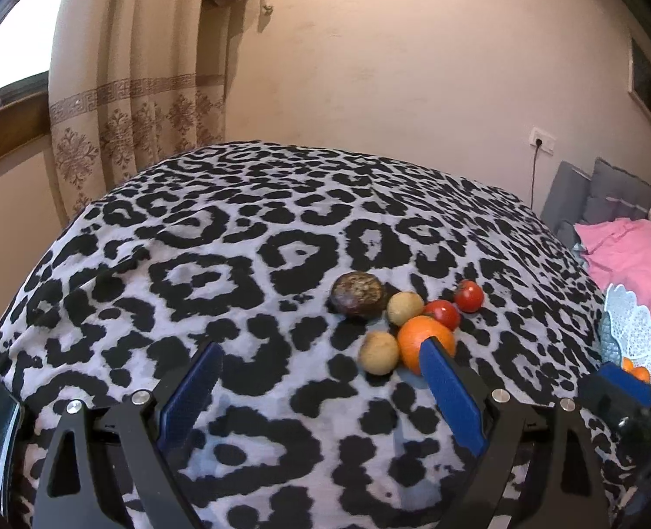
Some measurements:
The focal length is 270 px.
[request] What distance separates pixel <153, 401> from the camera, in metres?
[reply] 0.063
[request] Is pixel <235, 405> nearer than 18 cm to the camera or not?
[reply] Yes.
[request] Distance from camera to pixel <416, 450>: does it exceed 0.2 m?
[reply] No.
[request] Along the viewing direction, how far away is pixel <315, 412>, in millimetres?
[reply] 132
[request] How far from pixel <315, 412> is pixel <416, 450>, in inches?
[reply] 2.5
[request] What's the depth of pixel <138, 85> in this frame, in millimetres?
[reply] 428
